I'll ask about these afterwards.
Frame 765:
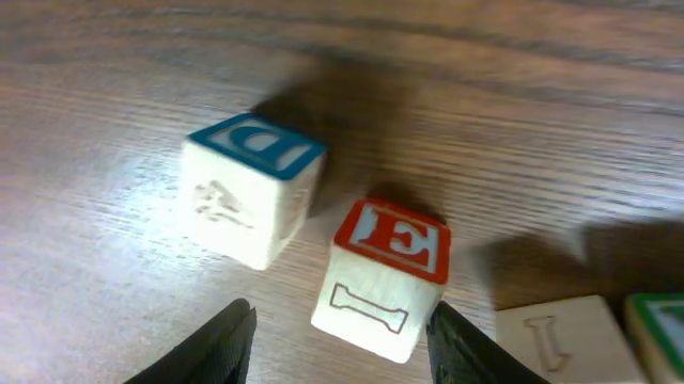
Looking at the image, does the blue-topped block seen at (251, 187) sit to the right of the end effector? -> No
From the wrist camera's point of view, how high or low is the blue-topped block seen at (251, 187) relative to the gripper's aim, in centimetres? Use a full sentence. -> According to the wrist camera, the blue-topped block seen at (251, 187) sits relative to the claw's center line at 3.6 centimetres up.
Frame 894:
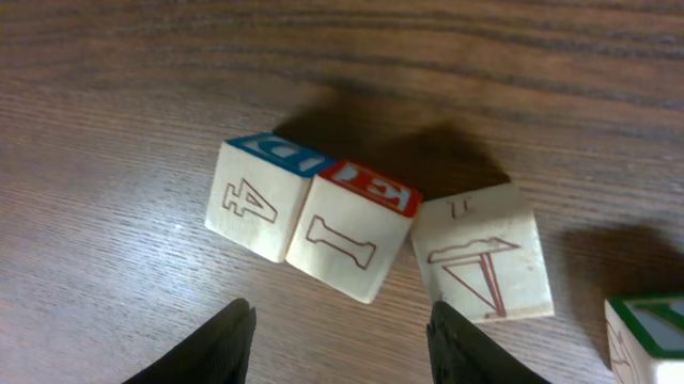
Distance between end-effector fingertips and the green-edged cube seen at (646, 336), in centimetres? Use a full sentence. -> Right now, the green-edged cube seen at (646, 336) is 8.2 centimetres from the gripper tips.
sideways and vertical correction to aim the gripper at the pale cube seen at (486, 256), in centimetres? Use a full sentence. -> The lateral and vertical move bringing the gripper in line with the pale cube seen at (486, 256) is 3.8 centimetres to the right and 1.9 centimetres up.
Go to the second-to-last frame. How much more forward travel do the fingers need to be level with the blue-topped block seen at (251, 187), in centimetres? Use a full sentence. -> Along where the gripper points, the separation between its tips and the blue-topped block seen at (251, 187) is 0.7 centimetres.
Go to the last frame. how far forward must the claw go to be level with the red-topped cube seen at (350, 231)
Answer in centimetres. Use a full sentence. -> The axial distance from the jaws to the red-topped cube seen at (350, 231) is 1.3 centimetres.
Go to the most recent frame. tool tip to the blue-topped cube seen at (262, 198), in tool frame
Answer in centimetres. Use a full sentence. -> The fingertips will meet the blue-topped cube seen at (262, 198) after a gripper-frame move of 2.3 centimetres to the left, 2.6 centimetres up and 2.2 centimetres forward.
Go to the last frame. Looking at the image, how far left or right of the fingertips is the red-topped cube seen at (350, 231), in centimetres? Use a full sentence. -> The left/right gap between the gripper fingers and the red-topped cube seen at (350, 231) measures 0.3 centimetres to the right.
